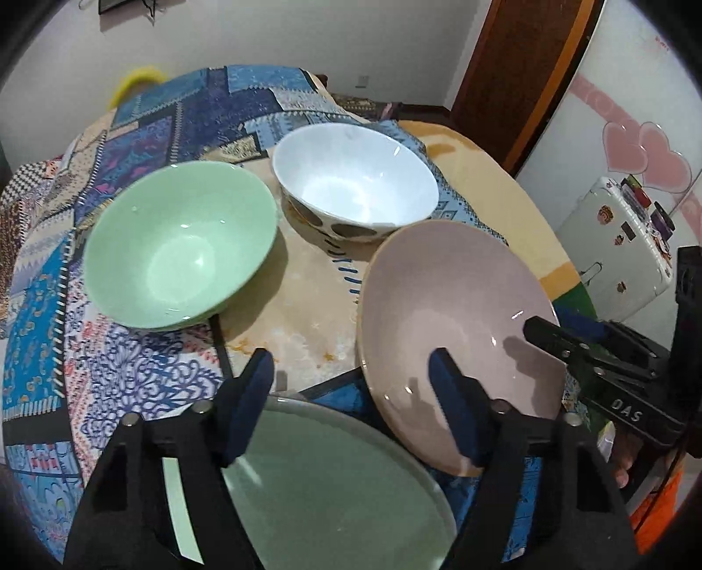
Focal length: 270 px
[request] Tell me how far into the scene the spot at (295, 318) sits, measured from the camera.
(A) 1295 mm
(B) 168 mm
(C) 656 mm
(D) 332 mm
[reply] (B) 168 mm
[request] Quick one: depth of the spot at (291, 495)?
(A) 42 mm
(B) 27 mm
(C) 108 mm
(D) 67 mm
[reply] (C) 108 mm
[request] What's the z-distance of the spot at (256, 212) from the camera?
(A) 173 mm
(B) 294 mm
(C) 102 mm
(D) 500 mm
[reply] (A) 173 mm
[request] If I'm looking through this camera, how far away is the spot at (522, 297)?
(A) 175 mm
(B) 82 mm
(C) 38 mm
(D) 375 mm
[reply] (A) 175 mm
[request] What is the distance between the camera and the spot at (521, 315)?
(A) 174 mm
(B) 284 mm
[reply] (A) 174 mm
[request] Please tell me whether the spot at (197, 256) or the spot at (444, 451) is farther from the camera.
(A) the spot at (197, 256)
(B) the spot at (444, 451)
[reply] (A) the spot at (197, 256)
